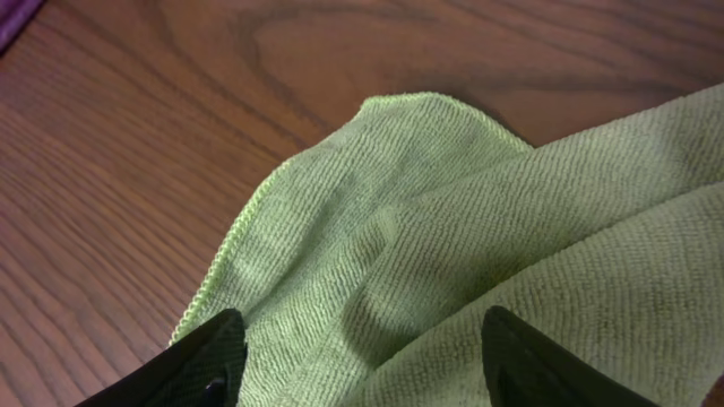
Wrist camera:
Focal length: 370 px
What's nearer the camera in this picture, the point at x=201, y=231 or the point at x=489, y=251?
The point at x=489, y=251.
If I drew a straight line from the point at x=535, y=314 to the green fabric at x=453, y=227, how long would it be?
36 mm.
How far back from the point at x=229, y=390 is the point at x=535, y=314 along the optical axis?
22 mm.
